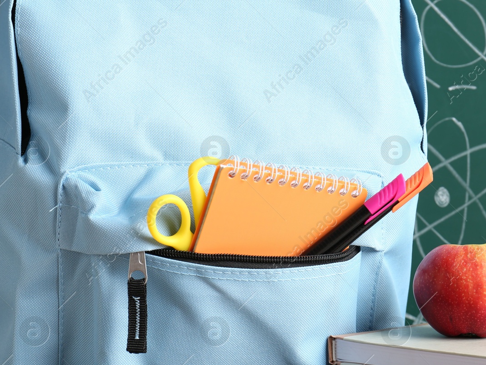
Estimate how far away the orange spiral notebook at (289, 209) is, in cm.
110.3
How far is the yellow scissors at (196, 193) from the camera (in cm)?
109.6
